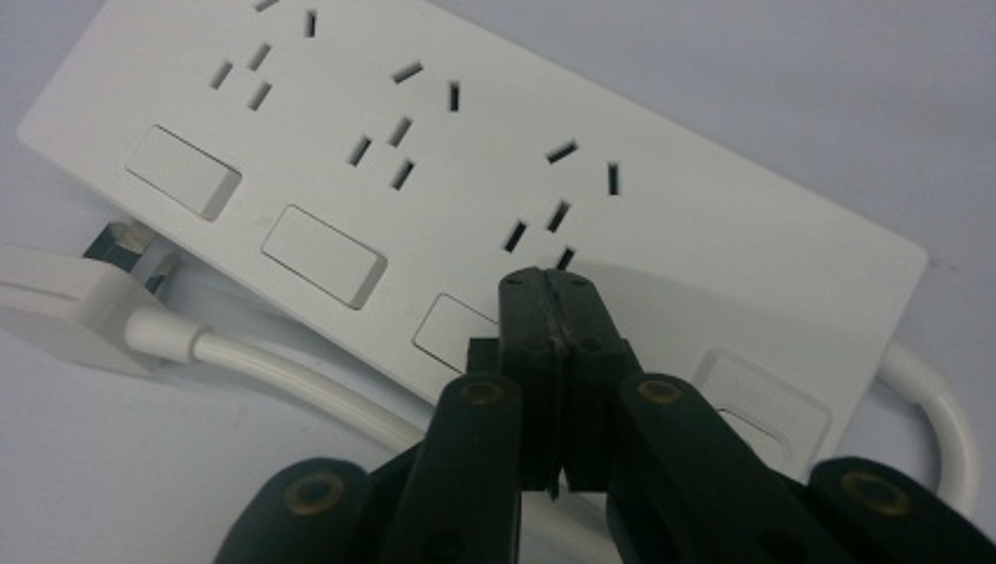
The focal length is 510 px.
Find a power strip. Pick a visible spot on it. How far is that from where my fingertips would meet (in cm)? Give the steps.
Where the fingertips would meet: pixel (537, 320), depth ≈ 11.2 cm
Power strip: pixel (360, 151), depth ≈ 12.4 cm
Forward = object depth − fingertip depth = 12.4 − 11.2 = 1.2 cm
Right of the fingertips ≈ -4.2 cm
Down from the fingertips ≈ -4.0 cm
Total distance = √(forward² + right² + down²) = √(1.2² + (-4.2)² + (-4.0)²) = 5.9 cm
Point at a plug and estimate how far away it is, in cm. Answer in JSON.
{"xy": [71, 297], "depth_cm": 11.4}
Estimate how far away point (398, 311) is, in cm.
11.7
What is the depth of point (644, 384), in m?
0.07
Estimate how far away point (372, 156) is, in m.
0.12
